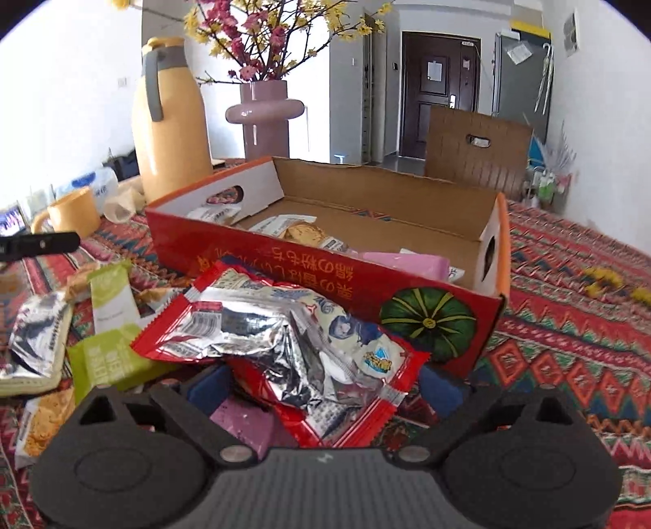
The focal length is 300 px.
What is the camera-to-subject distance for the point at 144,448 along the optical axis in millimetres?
50

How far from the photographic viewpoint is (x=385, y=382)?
0.455ft

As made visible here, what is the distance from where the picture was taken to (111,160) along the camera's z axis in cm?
182.9

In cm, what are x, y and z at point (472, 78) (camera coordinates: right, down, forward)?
(212.2, -312.0, 317.3)

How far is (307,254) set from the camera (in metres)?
0.182

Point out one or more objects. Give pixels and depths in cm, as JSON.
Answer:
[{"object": "pink packet", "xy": [243, 423], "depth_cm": 13.2}, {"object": "red cardboard box", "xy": [325, 280], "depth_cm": 18.8}]

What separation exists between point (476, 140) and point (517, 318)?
97.1 centimetres

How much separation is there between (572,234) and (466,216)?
27.2 centimetres

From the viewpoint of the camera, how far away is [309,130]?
2604 mm

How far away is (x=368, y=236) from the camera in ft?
1.144

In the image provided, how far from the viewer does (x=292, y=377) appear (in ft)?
0.398

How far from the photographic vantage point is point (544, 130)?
1919 mm

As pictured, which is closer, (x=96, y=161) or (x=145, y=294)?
(x=145, y=294)

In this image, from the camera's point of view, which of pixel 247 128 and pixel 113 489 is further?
pixel 247 128

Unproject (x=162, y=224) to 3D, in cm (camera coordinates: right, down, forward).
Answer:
(-15.7, -6.6, 25.4)

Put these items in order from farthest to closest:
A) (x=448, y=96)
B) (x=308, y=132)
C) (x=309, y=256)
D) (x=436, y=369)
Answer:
1. (x=448, y=96)
2. (x=308, y=132)
3. (x=309, y=256)
4. (x=436, y=369)

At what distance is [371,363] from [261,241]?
109 millimetres

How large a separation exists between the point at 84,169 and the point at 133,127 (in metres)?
2.265
